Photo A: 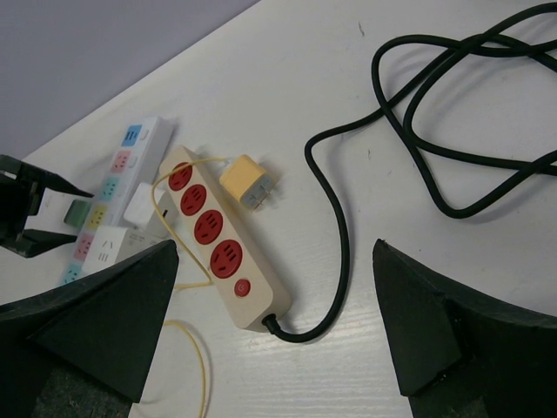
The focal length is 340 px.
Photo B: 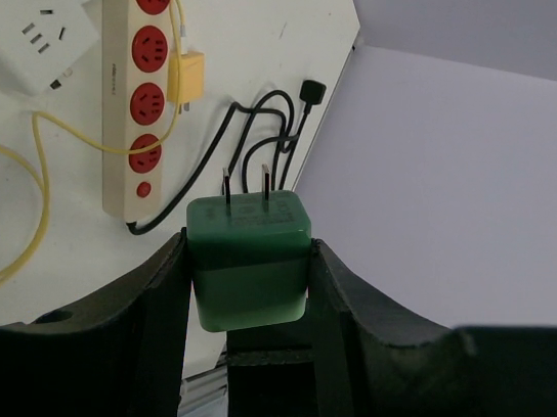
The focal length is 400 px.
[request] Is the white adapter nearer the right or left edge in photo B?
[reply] left
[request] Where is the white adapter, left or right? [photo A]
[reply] left
